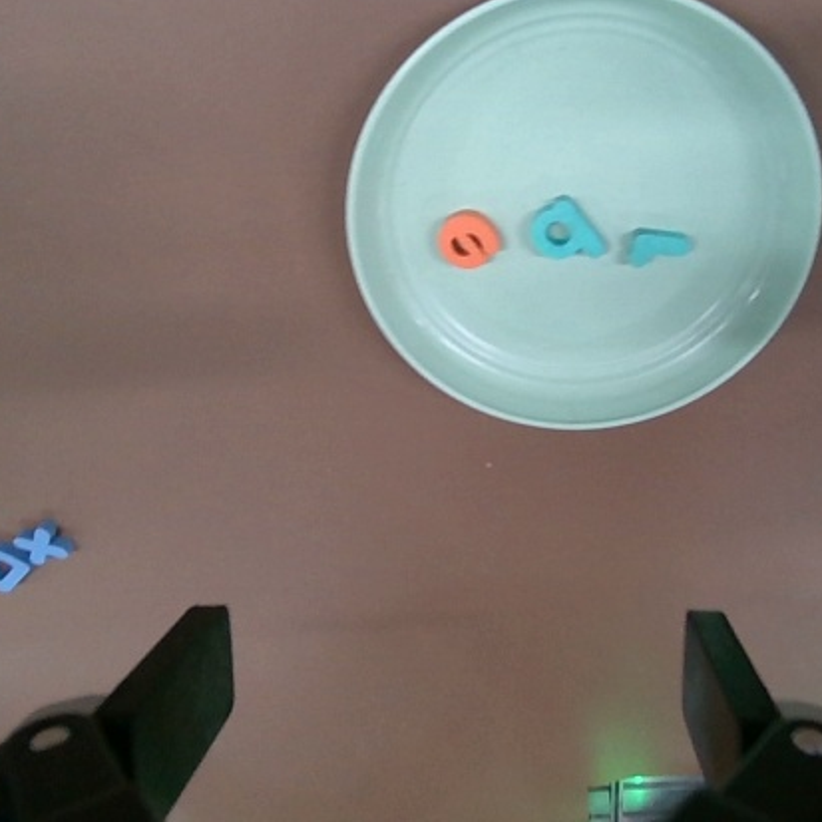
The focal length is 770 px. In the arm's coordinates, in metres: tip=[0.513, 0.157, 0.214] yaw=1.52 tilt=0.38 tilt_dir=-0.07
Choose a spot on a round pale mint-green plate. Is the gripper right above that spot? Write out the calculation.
Round pale mint-green plate: at (619, 96)
Where the gripper would land: (491, 260)
Gap right in the picture ≈ 0.054 m
Gap up in the picture ≈ 0.071 m
Picture right, in the arm's axes = (cos(yaw), sin(yaw)) = (cos(1.52), sin(1.52)) = (0.051, 0.999)
Picture up, in the arm's axes = (-sin(yaw), cos(yaw)) = (-0.999, 0.051)
Move = gap right × picture right + gap up × picture up = 0.054 × (0.051, 0.999) + 0.071 × (-0.999, 0.051) = (-0.068, 0.058) m
New position = tip + move = (0.513, 0.157) + (-0.068, 0.058) = (0.445, 0.215) m
Distance to move = √((-0.068)² + 0.058²) = 0.089 m
Lined up (within 0.02 m)? 0.089 ≥ 0.02, so no
